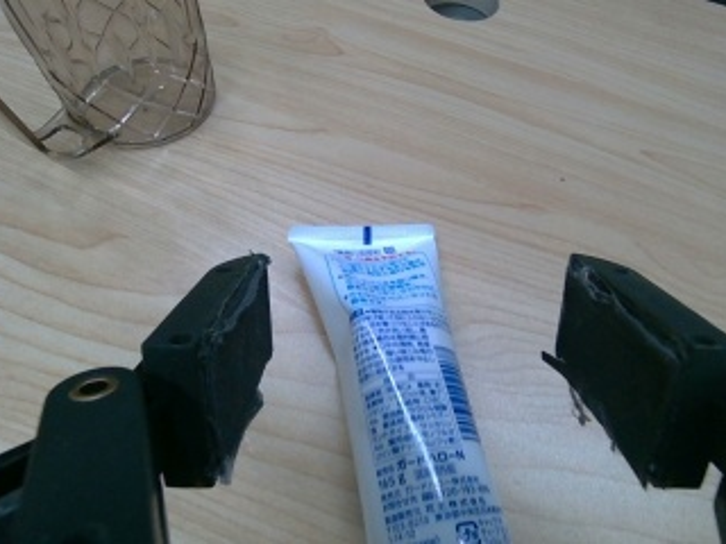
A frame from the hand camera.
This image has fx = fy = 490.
Question: How far does the camera sit from the tube at (x=395, y=375)? In cm, please.
Answer: 14.9 cm

Question: Measure how far the tube at (x=395, y=375) and the mug at (x=114, y=69) are from each other. In cm, please.
Answer: 16.4 cm

Question: How far into the scene is the spot at pixel (x=445, y=143), counting from the camera? In cm, please.
Answer: 24.9 cm

Question: For the spot at pixel (x=686, y=39) and the spot at pixel (x=21, y=257), how much farther from the camera is the first? In cm, please.
Answer: 10.2 cm

